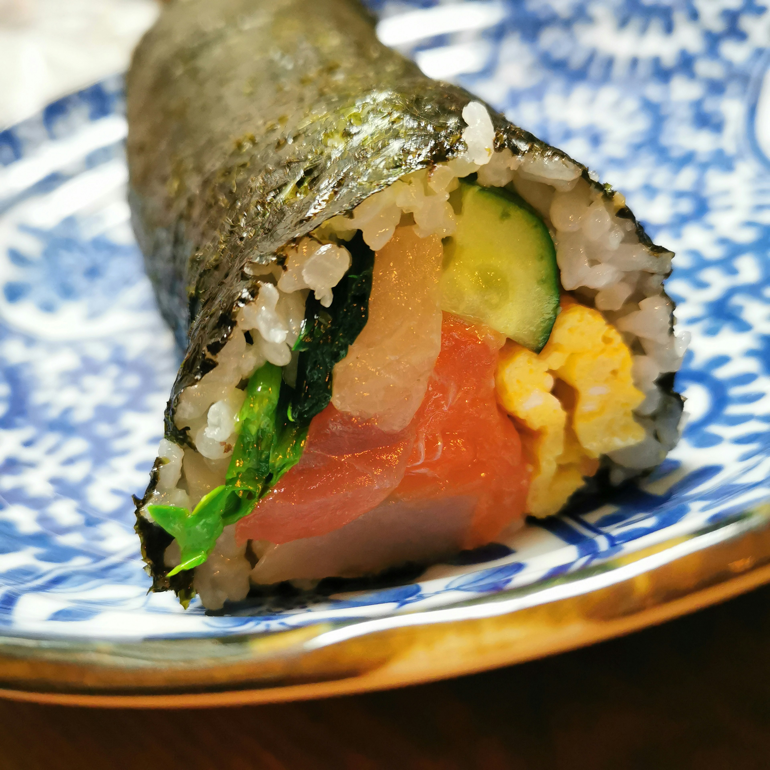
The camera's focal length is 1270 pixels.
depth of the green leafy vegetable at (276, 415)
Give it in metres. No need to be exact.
Depth: 0.11 m.
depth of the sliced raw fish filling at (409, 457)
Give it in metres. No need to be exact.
Depth: 0.12 m.
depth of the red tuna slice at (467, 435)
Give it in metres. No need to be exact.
Depth: 0.12 m.
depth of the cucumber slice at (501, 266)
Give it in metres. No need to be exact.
Depth: 0.12 m.
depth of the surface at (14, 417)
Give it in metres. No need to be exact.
Depth: 0.16 m.
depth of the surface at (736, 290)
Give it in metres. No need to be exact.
Depth: 0.15 m.
